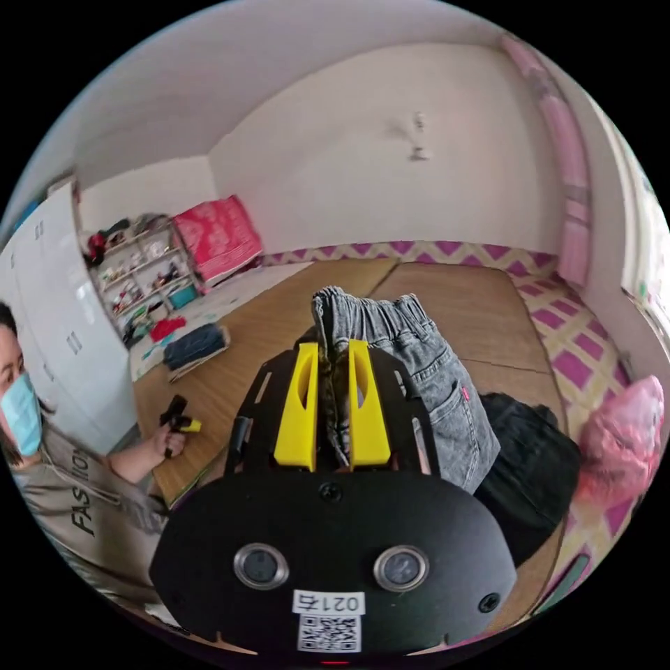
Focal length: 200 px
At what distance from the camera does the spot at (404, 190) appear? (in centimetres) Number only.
155.1
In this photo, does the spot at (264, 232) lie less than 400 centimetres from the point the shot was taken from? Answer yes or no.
Yes
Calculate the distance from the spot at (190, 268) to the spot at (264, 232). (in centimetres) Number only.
129.6
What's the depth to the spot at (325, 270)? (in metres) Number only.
2.037
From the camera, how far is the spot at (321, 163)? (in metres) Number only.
1.728
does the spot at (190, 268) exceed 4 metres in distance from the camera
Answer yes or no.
No
